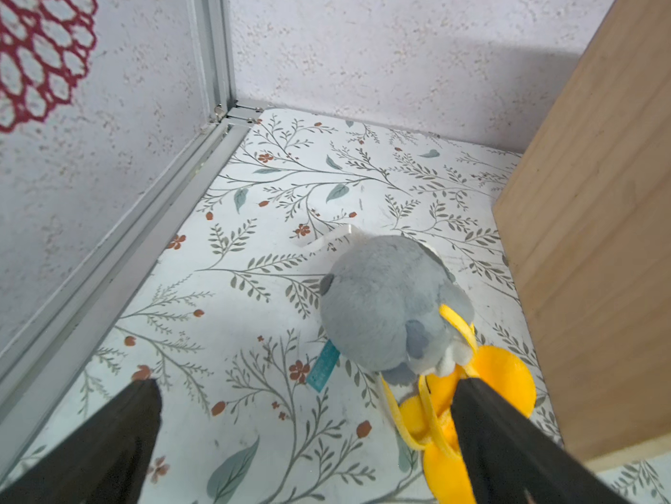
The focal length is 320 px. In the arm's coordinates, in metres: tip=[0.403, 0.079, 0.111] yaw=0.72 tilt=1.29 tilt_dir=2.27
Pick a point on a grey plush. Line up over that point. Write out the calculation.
Grey plush: at (385, 301)
Going straight down, the gripper lands at: (304, 474)
Offset right in the image ≈ 0.041 m
Offset up in the image ≈ 0.063 m
Image right, in the arm's axes = (cos(yaw), sin(yaw)) = (cos(0.72), sin(0.72)) = (0.752, 0.659)
Image up, in the arm's axes = (-sin(yaw), cos(yaw)) = (-0.659, 0.752)
Move = offset right × image right + offset up × image up = 0.041 × (0.752, 0.659) + 0.063 × (-0.659, 0.752) = (-0.011, 0.074) m
Goal = tip + move = (0.403, 0.079) + (-0.011, 0.074) = (0.392, 0.153) m
Length of the move = √((-0.011)² + 0.074²) = 0.075 m
Lined up before moving (within 0.02 m)? 0.075 ≥ 0.02, so no
